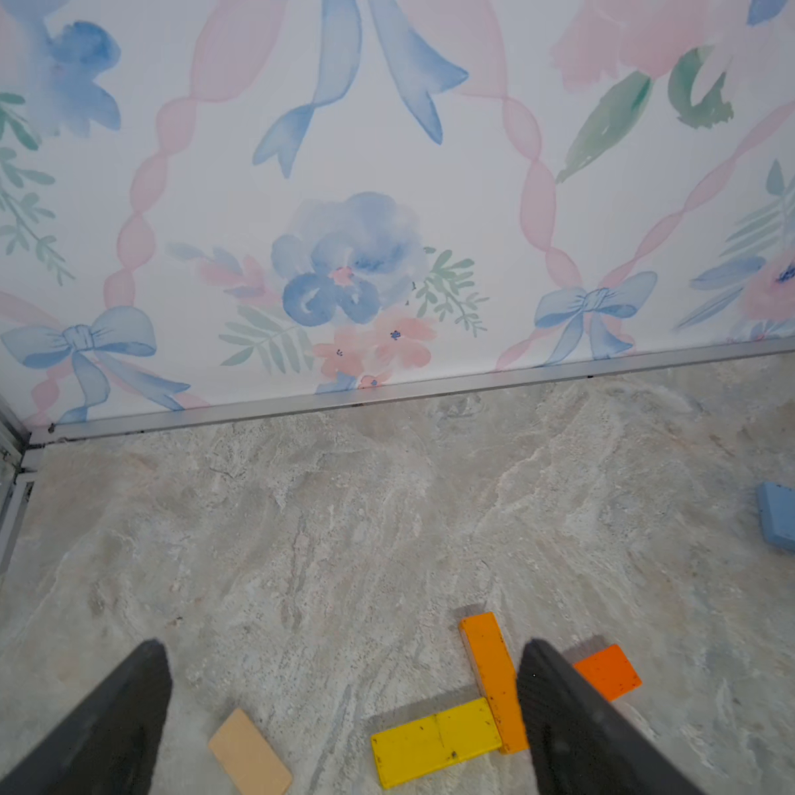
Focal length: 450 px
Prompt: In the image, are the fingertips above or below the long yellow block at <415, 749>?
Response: above

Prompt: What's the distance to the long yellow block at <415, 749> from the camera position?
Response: roughly 310 mm

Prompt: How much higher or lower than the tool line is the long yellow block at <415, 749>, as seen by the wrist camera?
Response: down by 254 mm

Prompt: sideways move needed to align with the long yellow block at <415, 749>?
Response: right by 48 mm

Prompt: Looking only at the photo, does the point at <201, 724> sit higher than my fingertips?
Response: no

